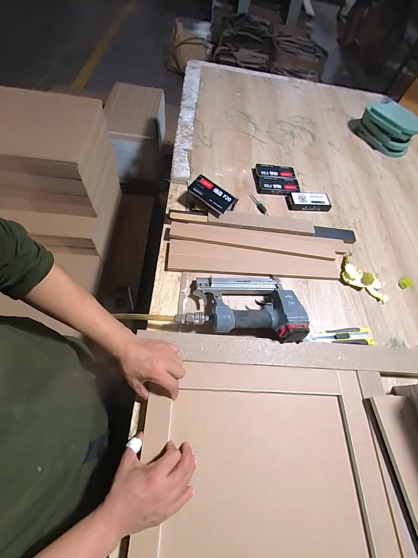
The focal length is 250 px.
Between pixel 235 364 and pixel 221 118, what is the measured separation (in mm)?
905

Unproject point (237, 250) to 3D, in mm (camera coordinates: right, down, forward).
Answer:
(72, -71, 609)

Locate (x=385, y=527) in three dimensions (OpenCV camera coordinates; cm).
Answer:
(29.9, 42.1, 41.6)

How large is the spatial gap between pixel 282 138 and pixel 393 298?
2.002ft

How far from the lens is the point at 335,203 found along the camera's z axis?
69.5 cm

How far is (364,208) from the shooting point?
69.7 centimetres

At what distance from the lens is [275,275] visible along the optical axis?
58.5 centimetres

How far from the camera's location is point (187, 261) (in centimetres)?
58.6

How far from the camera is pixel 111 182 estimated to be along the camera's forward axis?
4.937ft

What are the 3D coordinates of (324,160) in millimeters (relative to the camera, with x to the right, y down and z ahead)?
(364, -373, 771)

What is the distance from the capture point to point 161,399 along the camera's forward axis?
0.43 m

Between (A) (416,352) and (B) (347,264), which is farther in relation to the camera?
(B) (347,264)

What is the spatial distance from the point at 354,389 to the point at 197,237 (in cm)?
46.2

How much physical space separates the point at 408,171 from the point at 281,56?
6.399 ft

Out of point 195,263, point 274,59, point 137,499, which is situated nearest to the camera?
point 137,499

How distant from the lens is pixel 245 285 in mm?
554

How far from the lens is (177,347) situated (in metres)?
0.46

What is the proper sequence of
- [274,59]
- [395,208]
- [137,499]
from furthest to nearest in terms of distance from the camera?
[274,59]
[395,208]
[137,499]

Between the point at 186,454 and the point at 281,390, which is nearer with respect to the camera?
the point at 186,454

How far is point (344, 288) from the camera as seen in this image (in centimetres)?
58.9

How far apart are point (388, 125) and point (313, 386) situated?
0.82m

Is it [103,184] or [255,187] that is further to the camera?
[103,184]

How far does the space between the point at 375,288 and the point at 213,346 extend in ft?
1.38
